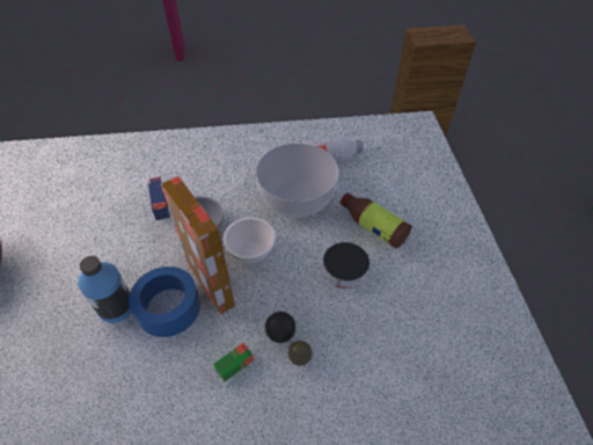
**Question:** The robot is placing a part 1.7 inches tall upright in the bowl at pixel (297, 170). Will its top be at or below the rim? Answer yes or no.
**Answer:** yes

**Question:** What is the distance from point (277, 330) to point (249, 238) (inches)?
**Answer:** 8.7 inches

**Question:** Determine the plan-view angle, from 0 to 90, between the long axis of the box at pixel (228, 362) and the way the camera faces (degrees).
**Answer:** 52°

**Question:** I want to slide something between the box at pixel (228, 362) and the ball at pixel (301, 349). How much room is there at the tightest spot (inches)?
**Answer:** 2.2 inches

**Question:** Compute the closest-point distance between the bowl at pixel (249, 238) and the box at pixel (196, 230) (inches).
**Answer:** 1.4 inches

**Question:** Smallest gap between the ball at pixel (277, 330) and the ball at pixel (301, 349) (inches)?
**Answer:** 0.3 inches

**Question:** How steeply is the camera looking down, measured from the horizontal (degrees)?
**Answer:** 50°

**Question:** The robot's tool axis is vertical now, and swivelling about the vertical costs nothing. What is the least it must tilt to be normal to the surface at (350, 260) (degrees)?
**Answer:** 0°

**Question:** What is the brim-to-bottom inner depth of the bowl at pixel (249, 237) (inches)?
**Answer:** 1.8 inches

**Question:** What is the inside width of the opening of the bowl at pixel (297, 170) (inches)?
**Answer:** 6.4 inches

